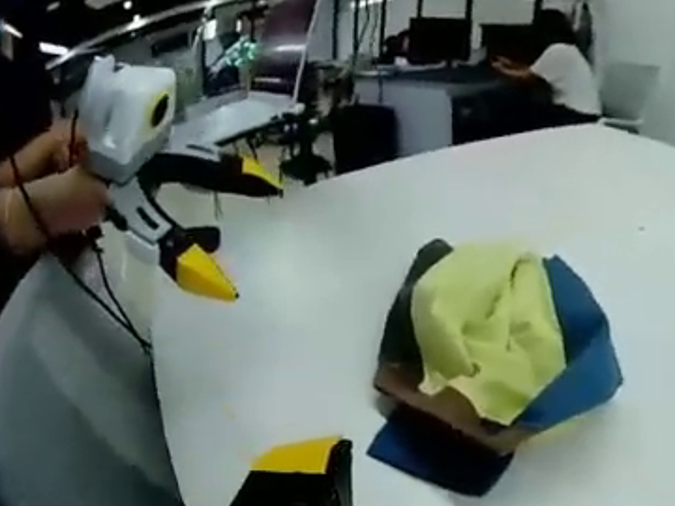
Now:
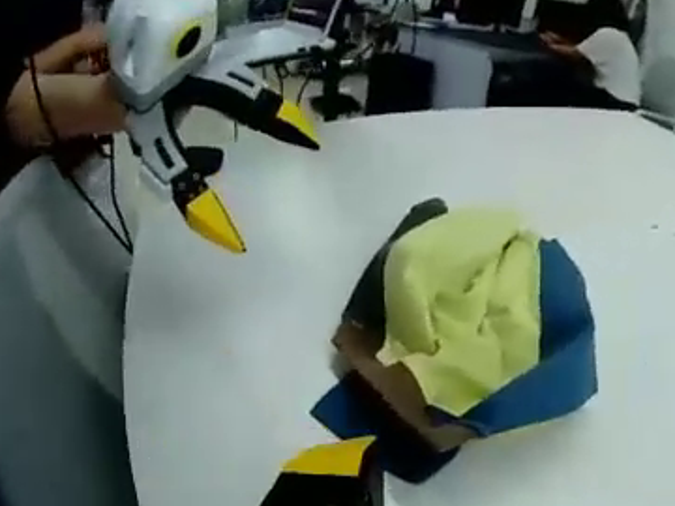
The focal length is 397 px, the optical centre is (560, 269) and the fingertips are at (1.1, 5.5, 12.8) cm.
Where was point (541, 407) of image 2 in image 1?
[576, 404]
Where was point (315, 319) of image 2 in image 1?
[348, 370]
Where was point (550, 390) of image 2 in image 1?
[581, 388]
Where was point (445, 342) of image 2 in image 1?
[481, 363]
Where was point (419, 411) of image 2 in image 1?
[476, 425]
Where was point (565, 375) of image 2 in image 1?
[591, 373]
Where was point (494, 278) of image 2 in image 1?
[510, 300]
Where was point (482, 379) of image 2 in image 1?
[521, 389]
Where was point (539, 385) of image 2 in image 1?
[570, 385]
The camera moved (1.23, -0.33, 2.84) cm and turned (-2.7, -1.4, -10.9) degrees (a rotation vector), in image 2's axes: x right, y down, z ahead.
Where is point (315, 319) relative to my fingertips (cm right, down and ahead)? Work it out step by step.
Same point in image 1: (348, 370)
Lens distortion: too large to triangulate
Depth by eye ≈ 25.3 cm
Right of the camera ≈ -18.2 cm
Down from the camera ≈ 3.8 cm
From the fingertips = (right, down, depth) - fingertips = (-18.2, 3.8, 25.3) - (1.1, 5.5, 12.8) = (-19.3, -1.7, 12.5) cm
Would the fingertips close on that exact spot? no
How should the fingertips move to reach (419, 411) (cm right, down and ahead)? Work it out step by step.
Same point in image 1: (476, 425)
Lens distortion: too large to triangulate
Depth by eye ≈ 16.6 cm
Right of the camera ≈ -6.5 cm
Down from the camera ≈ 6.5 cm
From the fingertips = (right, down, depth) - fingertips = (-6.5, 6.5, 16.6) - (1.1, 5.5, 12.8) = (-7.6, 1.0, 3.8) cm
Would the fingertips close on that exact spot? no
